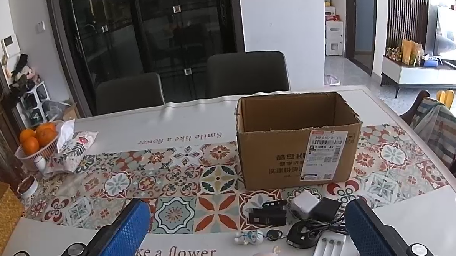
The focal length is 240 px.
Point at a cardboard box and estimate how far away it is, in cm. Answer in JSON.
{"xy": [276, 155], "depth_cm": 44.1}
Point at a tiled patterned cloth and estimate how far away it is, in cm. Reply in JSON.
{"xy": [193, 190], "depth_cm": 52.1}
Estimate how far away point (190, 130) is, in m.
0.74
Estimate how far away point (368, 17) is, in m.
3.19
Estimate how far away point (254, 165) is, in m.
0.45
